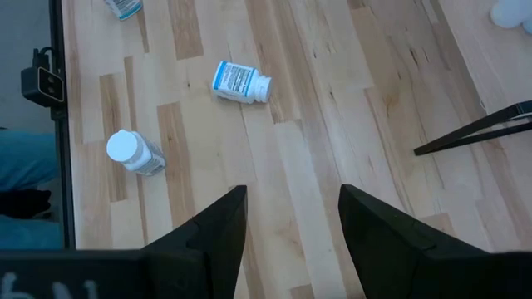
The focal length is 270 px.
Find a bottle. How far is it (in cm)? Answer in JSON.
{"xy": [241, 85], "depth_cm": 39.7}
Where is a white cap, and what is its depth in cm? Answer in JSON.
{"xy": [122, 144], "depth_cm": 33.3}
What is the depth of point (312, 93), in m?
0.43
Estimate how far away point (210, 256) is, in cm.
6.1
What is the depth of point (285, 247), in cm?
38.0
